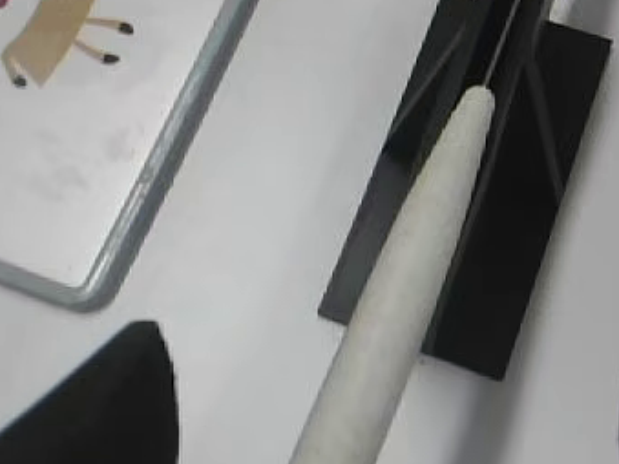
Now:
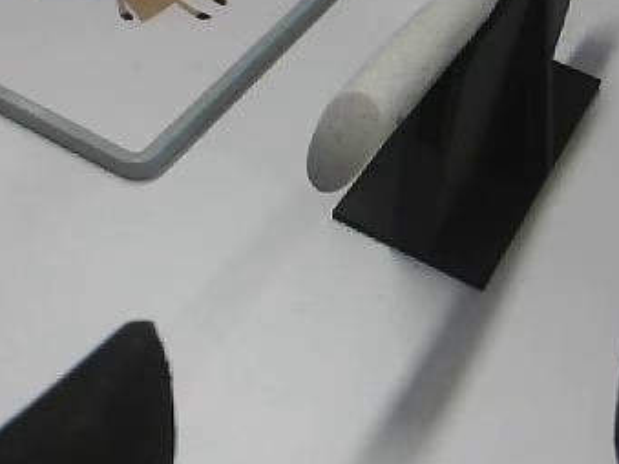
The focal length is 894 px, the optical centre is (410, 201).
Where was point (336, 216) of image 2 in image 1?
[324, 314]
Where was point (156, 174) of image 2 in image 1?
[108, 298]
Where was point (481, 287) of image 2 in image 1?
[499, 376]
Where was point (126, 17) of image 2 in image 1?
[19, 83]
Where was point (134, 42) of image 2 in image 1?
[36, 119]
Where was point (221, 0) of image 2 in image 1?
[127, 28]
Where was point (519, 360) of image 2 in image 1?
[551, 463]
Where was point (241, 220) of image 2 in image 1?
[217, 342]
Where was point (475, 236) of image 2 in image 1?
[482, 312]
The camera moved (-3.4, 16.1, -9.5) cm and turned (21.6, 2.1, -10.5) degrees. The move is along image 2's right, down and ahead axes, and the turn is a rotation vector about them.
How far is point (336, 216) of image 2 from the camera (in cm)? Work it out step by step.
In image 1: (324, 314)
Lens distortion: small
Without the rotation = (324, 314) rotated by (-21.6, -2.1, 10.5) degrees = (222, 667)
Shift in y = 667 - 216 = 451 px
Pixels from centre = 667 - 201 = 466 px
Depth = (focal length * move down - pixels from centre * move ahead) / shift = (894 * 16.1 - 466 * (-9.5)) / 451 = (14393.4 - (-4427)) / 451 = 18820.4 / 451 = 41.7 cm
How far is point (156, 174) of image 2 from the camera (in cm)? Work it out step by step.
In image 1: (108, 298)
Lens distortion: small
Without the rotation = (108, 298) rotated by (-21.6, -2.1, 10.5) degrees = (-13, 603)
Shift in y = 603 - 174 = 429 px
Pixels from centre = 603 - 201 = 402 px
Depth = (focal length * move down - pixels from centre * move ahead) / shift = (894 * 16.1 - 402 * (-9.5)) / 429 = (14393.4 - (-3819)) / 429 = 18212.4 / 429 = 42.5 cm
